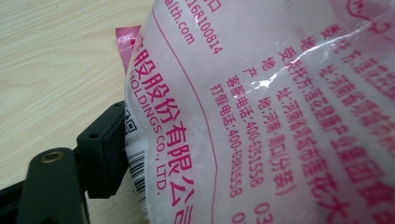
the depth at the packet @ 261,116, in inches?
Somewhere near 2.4 in.
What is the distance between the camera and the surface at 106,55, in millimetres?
Approximately 132 mm.
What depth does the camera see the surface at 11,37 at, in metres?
It's roughly 0.142 m from the lens.
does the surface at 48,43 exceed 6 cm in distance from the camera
yes
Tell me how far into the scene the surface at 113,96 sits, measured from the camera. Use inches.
Its depth is about 4.6 in.
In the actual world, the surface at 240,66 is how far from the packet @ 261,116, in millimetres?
Best guess: 18 mm.
